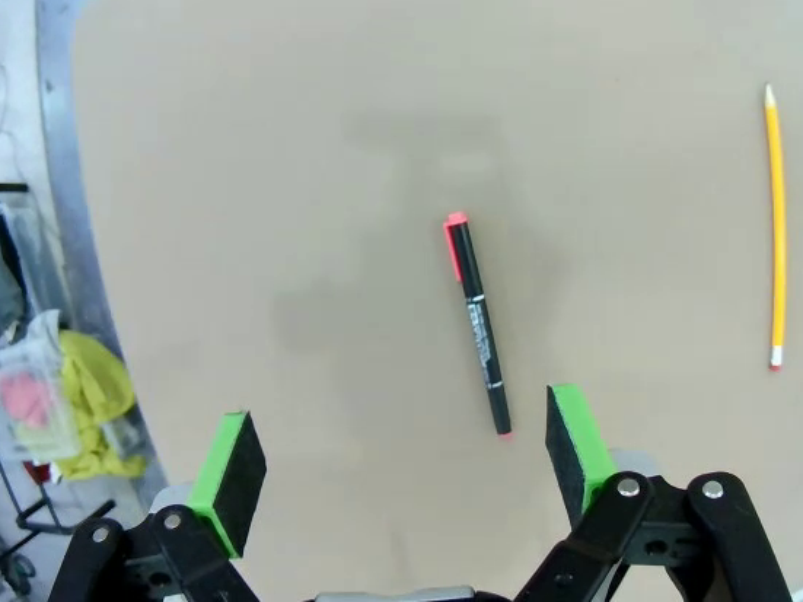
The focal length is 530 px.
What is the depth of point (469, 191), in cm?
29.8
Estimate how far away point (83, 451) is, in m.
1.280
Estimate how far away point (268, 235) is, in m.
0.316
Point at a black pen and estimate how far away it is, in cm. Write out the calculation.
Pixel: (477, 325)
Opposite edges: (453, 214), (504, 433)
Size in the image = √((504 - 453)² + (433 - 214)²) = 225 px
Real size ≈ 13.3 cm
Depth = focal length × real size / size in the image = 530 × 13.3 / 225 = 31.3 cm
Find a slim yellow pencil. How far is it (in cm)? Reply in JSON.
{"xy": [777, 231], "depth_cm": 27.1}
